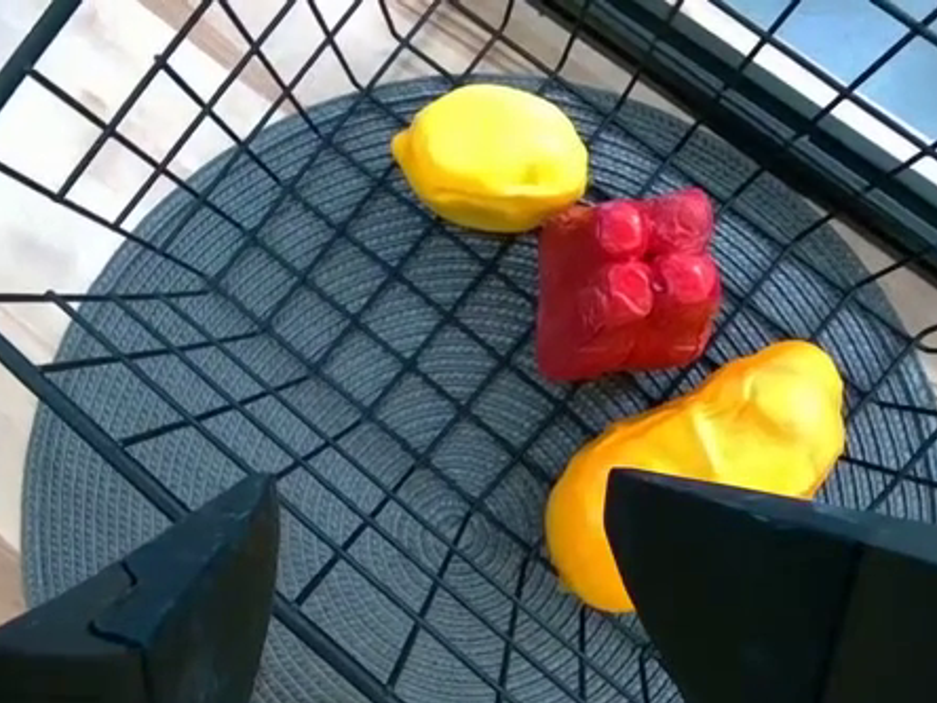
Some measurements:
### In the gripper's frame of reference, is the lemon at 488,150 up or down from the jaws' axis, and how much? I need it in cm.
Up by 5 centimetres.

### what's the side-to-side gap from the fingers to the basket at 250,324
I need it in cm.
Left by 7 centimetres.

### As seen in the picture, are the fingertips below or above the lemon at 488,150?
Below.

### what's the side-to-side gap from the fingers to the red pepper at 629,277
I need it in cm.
Right by 6 centimetres.

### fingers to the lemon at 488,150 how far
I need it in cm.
16 centimetres.

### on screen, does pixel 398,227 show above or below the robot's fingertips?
Above.

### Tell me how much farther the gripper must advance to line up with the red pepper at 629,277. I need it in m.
0.11 metres.

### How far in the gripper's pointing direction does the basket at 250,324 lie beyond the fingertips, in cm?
19 centimetres.

